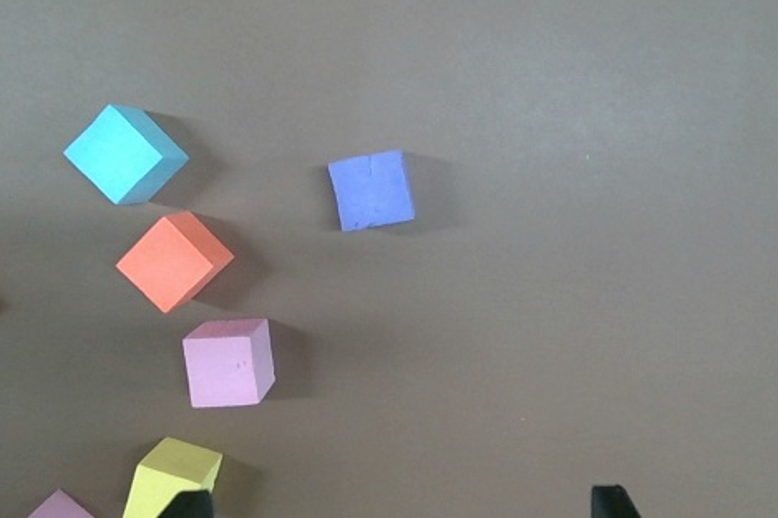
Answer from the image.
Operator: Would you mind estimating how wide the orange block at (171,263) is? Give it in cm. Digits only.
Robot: 7.6
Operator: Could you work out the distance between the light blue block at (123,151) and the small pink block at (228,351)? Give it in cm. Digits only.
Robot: 18.8
